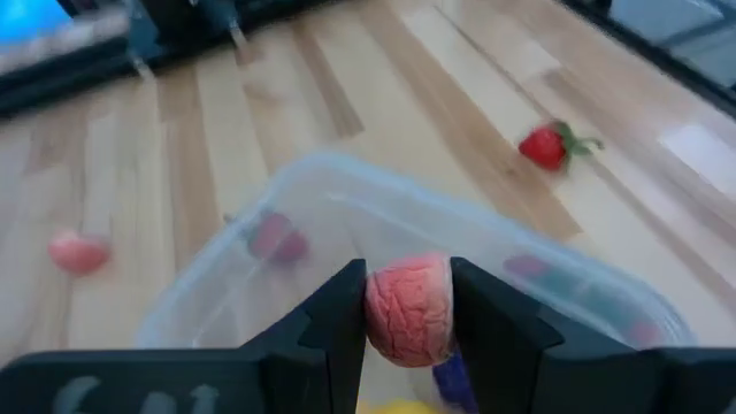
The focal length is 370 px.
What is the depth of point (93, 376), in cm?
3.6
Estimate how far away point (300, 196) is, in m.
0.186
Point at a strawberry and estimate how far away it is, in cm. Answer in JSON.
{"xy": [550, 144], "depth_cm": 24.1}
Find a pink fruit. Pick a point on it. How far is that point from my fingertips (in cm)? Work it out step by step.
Where the fingertips would meet: pixel (406, 276), depth ≈ 11.0 cm
Pink fruit: pixel (77, 252), depth ≈ 25.8 cm
Forward = object depth - fingertip depth = 25.8 - 11.0 = 14.8 cm
Right of the fingertips ≈ -21.6 cm
Down from the fingertips ≈ 1.0 cm
Total distance = √(forward² + right² + down²) = √(14.8² + (-21.6)² + 1.0²) = 26.2 cm
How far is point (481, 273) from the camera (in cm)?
9.4
